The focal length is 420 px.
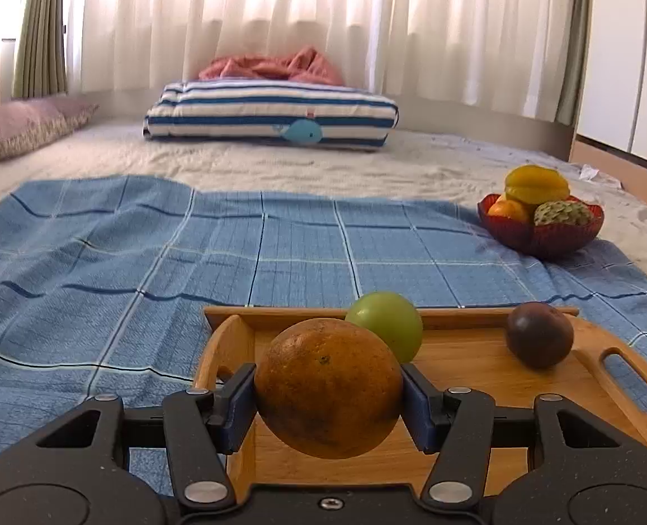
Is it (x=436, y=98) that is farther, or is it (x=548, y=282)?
(x=436, y=98)

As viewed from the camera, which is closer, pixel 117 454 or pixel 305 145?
pixel 117 454

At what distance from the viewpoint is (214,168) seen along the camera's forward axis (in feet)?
2.72

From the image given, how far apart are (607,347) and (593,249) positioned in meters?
0.35

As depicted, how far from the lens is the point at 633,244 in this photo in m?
0.67

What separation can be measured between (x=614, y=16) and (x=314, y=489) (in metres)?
1.82

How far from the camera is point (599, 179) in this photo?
1.18 metres

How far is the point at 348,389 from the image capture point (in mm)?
116

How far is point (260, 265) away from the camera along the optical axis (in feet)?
1.52

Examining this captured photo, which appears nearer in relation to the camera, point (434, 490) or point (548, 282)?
point (434, 490)

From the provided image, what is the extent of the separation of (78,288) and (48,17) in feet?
4.92

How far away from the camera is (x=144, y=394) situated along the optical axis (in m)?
0.26

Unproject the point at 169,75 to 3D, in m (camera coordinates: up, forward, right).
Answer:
(0.739, 1.447, -0.608)

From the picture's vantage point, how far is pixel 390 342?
0.926 ft

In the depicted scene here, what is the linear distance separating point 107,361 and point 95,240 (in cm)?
22.5

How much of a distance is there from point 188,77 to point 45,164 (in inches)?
29.50

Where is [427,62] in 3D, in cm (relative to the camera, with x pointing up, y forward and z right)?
(82.2, 153.9, 42.2)

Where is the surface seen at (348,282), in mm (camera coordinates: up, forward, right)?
(-22, 448, 27)

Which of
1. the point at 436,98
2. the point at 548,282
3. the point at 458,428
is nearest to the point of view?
the point at 458,428

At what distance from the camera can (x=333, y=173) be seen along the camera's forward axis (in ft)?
2.85

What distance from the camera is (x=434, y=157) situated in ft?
3.79

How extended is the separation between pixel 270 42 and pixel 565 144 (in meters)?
1.36

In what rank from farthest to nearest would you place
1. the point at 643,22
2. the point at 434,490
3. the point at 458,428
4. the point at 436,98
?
the point at 436,98, the point at 643,22, the point at 458,428, the point at 434,490
